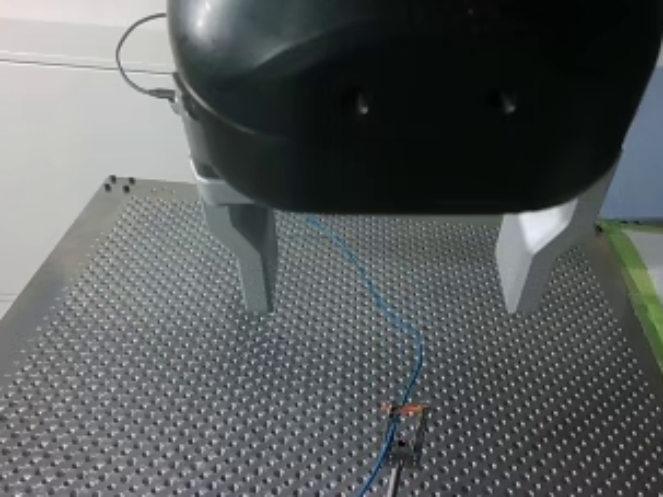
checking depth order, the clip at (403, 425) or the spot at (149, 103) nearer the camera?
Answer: The clip at (403, 425)
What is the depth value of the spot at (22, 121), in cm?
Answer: 157 centimetres
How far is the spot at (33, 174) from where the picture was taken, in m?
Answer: 1.65 metres
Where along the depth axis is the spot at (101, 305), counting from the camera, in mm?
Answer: 831 millimetres
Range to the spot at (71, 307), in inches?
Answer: 32 inches
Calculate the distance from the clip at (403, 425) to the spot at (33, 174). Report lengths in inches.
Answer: 56 inches
